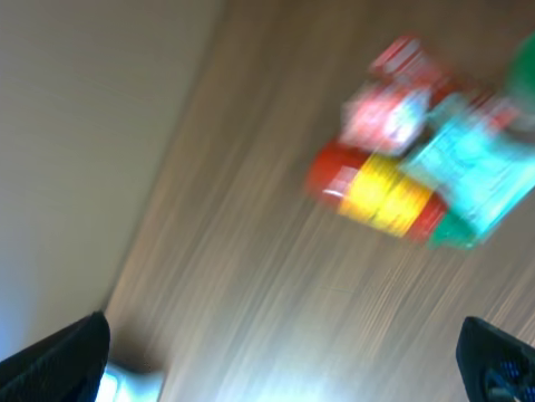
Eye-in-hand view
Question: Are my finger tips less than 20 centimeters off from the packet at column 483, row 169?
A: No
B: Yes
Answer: A

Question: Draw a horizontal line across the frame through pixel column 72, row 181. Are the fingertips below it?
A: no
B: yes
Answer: B

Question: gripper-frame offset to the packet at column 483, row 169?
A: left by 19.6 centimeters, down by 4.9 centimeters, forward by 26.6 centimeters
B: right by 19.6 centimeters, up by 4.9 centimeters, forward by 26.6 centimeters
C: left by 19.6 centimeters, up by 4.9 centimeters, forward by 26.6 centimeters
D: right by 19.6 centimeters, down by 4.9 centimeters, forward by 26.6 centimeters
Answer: D

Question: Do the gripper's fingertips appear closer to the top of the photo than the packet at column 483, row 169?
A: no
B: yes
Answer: A

